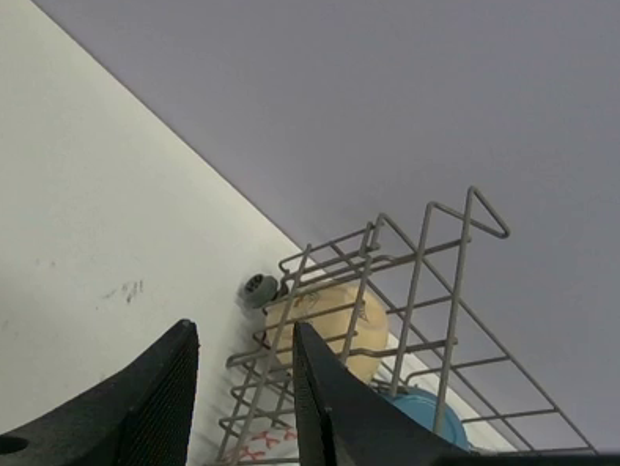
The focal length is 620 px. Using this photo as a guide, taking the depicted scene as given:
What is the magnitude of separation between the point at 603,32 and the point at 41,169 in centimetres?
42.6

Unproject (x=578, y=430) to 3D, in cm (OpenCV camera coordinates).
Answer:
(31.6, 23.4, 73.7)

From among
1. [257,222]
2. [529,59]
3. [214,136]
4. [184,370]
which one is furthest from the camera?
[257,222]

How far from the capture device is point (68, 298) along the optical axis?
1.530 feet

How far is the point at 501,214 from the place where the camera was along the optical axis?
57.0cm

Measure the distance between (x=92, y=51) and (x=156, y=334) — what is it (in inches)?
10.39

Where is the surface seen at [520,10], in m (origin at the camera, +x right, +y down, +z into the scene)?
(0.143, -0.152, 0.437)

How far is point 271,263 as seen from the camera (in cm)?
64.7

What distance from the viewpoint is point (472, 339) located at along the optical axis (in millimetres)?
718

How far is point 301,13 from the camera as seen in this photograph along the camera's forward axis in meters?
0.478

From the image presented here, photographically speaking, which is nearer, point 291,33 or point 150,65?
point 291,33

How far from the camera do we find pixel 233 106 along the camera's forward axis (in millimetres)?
559

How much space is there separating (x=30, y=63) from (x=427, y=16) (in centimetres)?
32.3

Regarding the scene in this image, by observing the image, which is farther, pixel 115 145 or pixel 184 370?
pixel 115 145

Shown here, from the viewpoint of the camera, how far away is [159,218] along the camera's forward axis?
0.558 m

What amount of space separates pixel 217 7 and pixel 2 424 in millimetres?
350

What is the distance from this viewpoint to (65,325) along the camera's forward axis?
45.7 centimetres

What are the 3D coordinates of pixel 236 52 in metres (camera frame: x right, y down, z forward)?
(-0.062, -0.150, 0.516)

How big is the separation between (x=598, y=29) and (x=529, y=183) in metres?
0.142

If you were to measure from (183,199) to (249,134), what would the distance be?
0.088m

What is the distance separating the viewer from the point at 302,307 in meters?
0.531

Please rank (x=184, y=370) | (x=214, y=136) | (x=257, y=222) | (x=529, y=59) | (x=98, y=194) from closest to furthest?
(x=184, y=370) < (x=529, y=59) < (x=98, y=194) < (x=214, y=136) < (x=257, y=222)

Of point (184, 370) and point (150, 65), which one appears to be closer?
point (184, 370)
